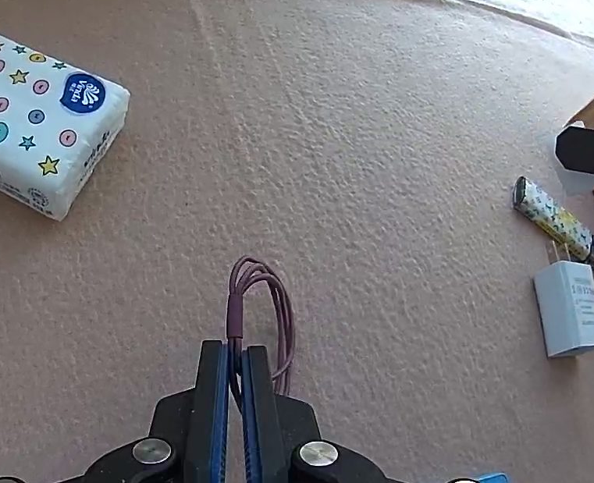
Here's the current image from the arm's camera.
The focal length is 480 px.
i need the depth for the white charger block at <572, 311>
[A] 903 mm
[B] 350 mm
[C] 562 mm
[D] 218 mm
D
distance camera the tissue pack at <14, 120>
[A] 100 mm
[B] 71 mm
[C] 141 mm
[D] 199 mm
C
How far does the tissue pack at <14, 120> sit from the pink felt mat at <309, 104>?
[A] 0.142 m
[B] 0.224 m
A
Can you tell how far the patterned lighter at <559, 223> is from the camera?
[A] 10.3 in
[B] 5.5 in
A
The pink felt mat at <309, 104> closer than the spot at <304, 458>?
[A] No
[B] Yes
A
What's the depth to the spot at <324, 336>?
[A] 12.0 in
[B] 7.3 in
B
